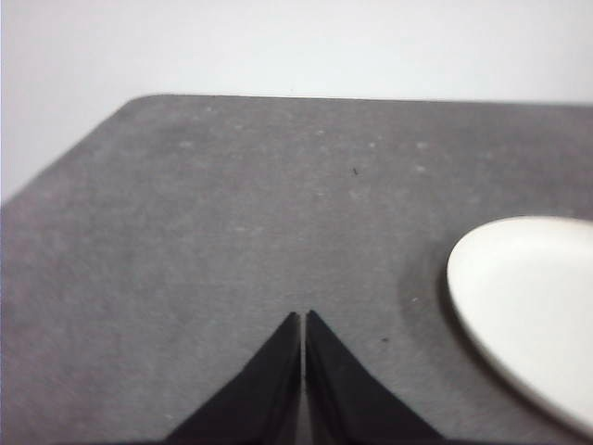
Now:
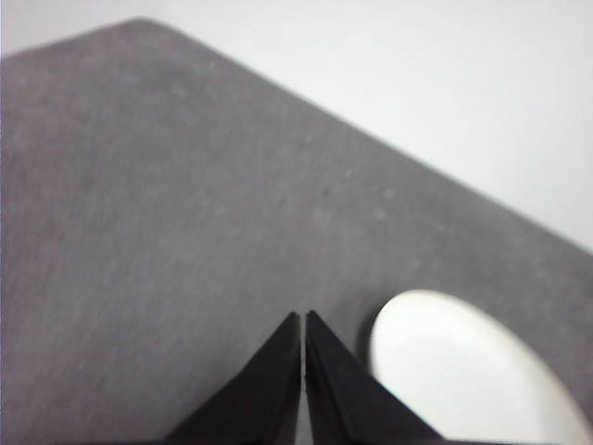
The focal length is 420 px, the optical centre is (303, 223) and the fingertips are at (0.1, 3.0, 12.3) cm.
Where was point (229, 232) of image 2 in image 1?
[271, 247]
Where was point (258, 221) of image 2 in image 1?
[297, 225]
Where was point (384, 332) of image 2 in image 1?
[458, 279]
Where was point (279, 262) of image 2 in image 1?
[330, 255]
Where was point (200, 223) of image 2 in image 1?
[241, 250]
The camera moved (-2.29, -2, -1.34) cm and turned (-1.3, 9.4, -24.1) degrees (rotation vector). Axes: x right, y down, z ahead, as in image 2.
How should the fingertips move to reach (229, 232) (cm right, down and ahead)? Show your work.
Same point in image 1: (271, 247)
Lens distortion: small
Without the rotation = (271, 247) rotated by (1.3, -9.4, 24.1) degrees = (197, 208)
Parallax in x = 197 - 229 = -32 px
Pixels from centre = 197 - 303 = -106 px
Depth = (focal length · move right - pixels from centre · move ahead) / parallax = (420 · (-2.29) - (-106) · (-1.34)) / (-32) = (-961.8 - 142.04) / (-32) = -1103.84 / (-32) = 34.5 cm
Right of the camera = (x - centre x) · depth / focal length = (229 - 303) · 34.5 / 420 = -6.1 cm
Down from the camera = (y - centre y) · depth / focal length = (232 - 223) · 34.5 / 420 = 0.7 cm
Offset = (right, down, depth) - fingertips = (-6.1, 0.7, 34.5) - (0.1, 3.0, 12.3) = (-6.2, -2.3, 22.2) cm
Between the fingers? no
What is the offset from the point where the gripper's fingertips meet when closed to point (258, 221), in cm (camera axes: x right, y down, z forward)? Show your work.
Same point in image 1: (297, 225)
Lens distortion: small
Without the rotation = (297, 225) rotated by (1.3, -9.4, 24.1) degrees = (231, 199)
Parallax in x = 231 - 258 = -27 px
Pixels from centre = 231 - 303 = -72 px
Depth = (focal length · move right - pixels from centre · move ahead) / parallax = (420 · (-2.29) - (-72) · (-1.34)) / (-27) = (-961.8 - 96.48) / (-27) = -1058.28 / (-27) = 39.2 cm
Right of the camera = (x - centre x) · depth / focal length = (258 - 303) · 39.2 / 420 = -4.2 cm
Down from the camera = (y - centre y) · depth / focal length = (221 - 223) · 39.2 / 420 = -0.2 cm
Offset = (right, down, depth) - fingertips = (-4.2, -0.2, 39.2) - (0.1, 3.0, 12.3) = (-4.3, -3.2, 26.9) cm
Between the fingers? no
